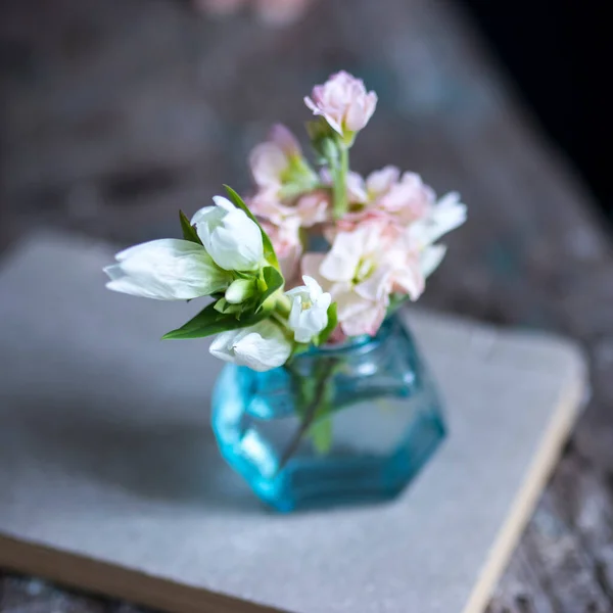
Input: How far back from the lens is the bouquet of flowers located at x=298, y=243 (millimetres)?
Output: 479 mm.
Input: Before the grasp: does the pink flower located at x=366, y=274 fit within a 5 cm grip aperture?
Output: Yes.
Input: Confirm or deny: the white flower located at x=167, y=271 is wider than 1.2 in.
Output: No.
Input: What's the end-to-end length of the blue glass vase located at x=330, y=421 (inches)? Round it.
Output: 3 in.
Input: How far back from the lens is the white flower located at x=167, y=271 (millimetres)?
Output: 444 mm.
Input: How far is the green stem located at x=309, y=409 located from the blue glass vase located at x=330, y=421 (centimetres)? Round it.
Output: 1 cm.
